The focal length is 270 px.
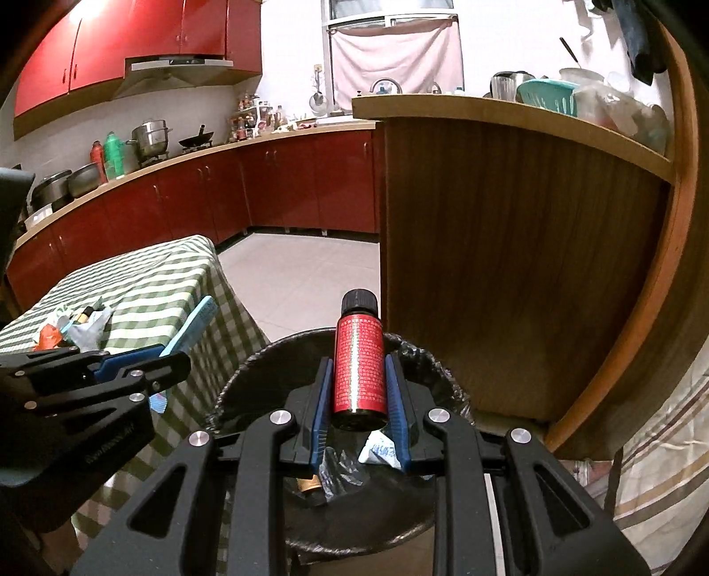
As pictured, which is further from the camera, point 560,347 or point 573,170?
point 560,347

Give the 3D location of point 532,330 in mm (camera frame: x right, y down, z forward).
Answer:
(343, 62, 456)

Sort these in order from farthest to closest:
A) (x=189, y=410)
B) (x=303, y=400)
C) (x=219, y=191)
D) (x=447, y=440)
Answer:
(x=219, y=191)
(x=189, y=410)
(x=303, y=400)
(x=447, y=440)

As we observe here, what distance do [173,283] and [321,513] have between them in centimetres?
28.9

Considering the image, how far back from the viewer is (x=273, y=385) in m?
0.26

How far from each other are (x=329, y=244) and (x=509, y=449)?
175.4 cm

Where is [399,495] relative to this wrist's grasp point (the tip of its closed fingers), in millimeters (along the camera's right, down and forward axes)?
(31, 123, 49)

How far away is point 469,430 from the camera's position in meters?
0.07

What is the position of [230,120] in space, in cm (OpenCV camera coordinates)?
(-115.7, -159.9, 184.8)

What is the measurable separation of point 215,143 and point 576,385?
2.70 meters

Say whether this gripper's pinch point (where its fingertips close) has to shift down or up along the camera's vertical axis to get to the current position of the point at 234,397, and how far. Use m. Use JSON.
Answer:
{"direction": "down", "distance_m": 0.054}

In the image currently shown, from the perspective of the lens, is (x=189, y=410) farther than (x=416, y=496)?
Yes

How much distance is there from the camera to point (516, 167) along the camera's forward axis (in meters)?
0.32

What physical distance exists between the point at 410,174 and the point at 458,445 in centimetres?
41.3

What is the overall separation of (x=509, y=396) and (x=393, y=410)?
64.4 centimetres

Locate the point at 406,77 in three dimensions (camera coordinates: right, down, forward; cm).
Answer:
(34.5, -162.6, 148.4)

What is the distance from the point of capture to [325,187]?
160.2 centimetres

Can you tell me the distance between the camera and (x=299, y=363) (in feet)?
0.90

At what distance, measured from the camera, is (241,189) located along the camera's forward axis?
1791mm

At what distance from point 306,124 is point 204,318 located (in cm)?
196.6

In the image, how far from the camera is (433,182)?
38.9 centimetres

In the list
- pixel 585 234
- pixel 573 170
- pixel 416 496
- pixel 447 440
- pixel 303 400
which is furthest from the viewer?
pixel 585 234

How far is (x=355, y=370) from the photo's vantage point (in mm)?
107

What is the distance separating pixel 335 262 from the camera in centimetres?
153.4

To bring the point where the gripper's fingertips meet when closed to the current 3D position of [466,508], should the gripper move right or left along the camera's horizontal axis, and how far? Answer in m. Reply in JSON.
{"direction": "right", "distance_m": 0.022}

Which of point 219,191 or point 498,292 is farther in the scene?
point 219,191

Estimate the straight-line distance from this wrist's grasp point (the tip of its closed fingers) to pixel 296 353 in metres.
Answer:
0.16
